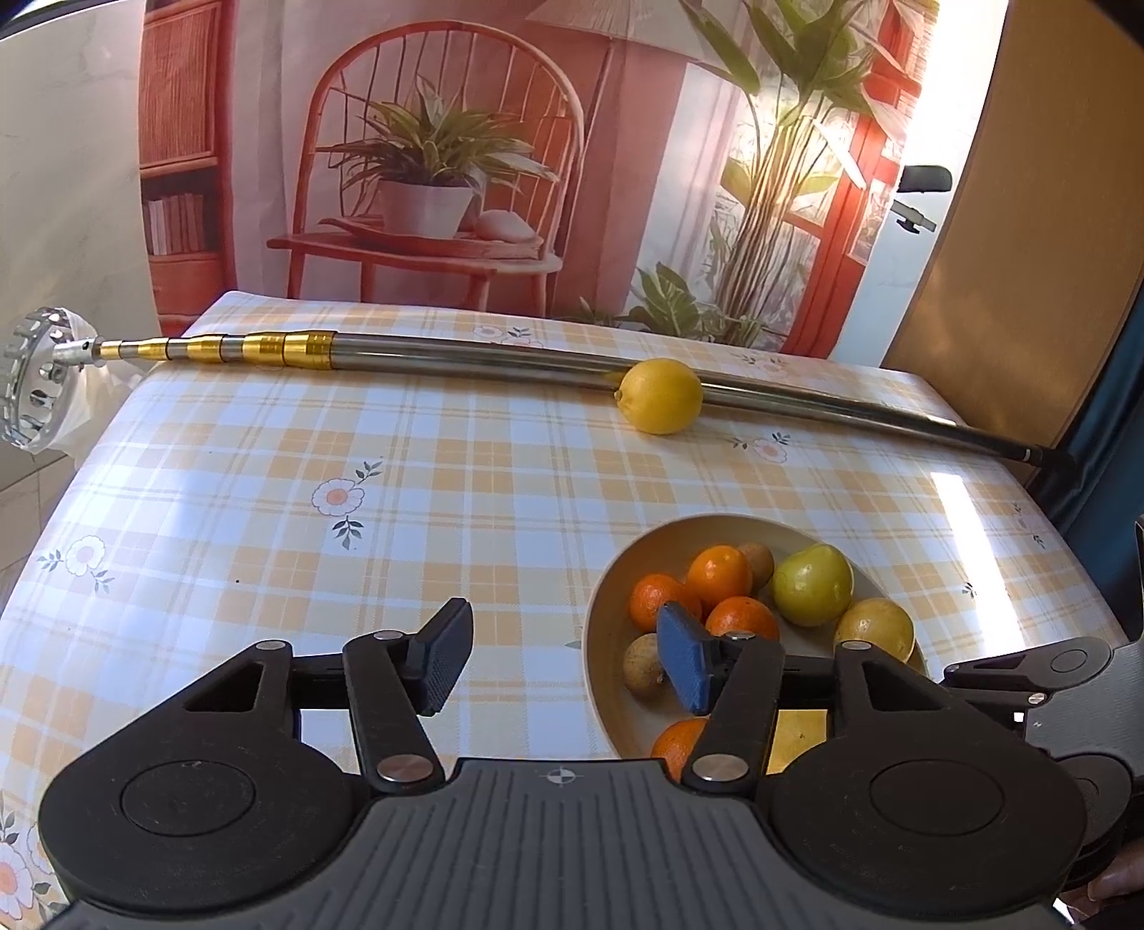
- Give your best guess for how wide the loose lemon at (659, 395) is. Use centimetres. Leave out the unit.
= 6.4
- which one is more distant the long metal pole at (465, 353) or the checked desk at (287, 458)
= long metal pole
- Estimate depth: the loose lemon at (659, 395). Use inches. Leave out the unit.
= 14.4
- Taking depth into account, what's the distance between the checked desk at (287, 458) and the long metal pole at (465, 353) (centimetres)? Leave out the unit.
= 15.6
